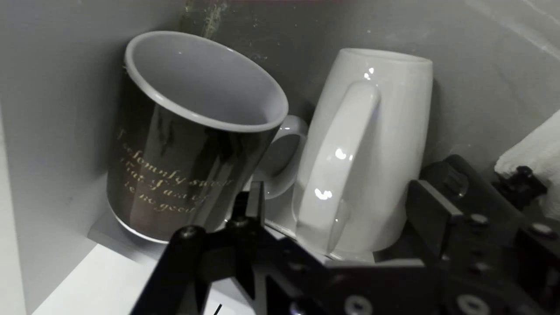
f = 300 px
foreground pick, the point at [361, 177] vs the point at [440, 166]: point at [361, 177]
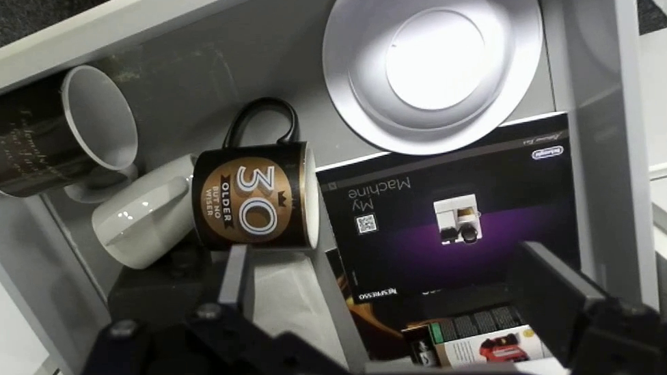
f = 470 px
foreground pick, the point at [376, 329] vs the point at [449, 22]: point at [449, 22]
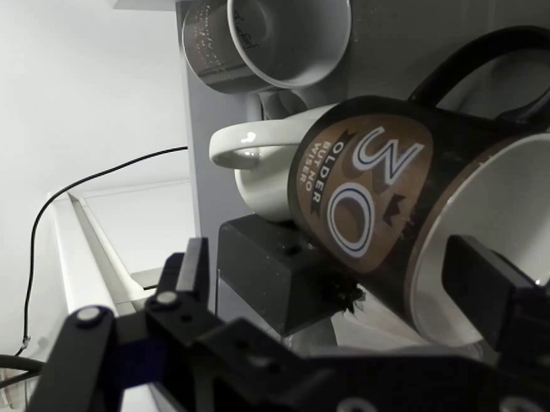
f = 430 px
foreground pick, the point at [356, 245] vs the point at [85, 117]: point at [356, 245]
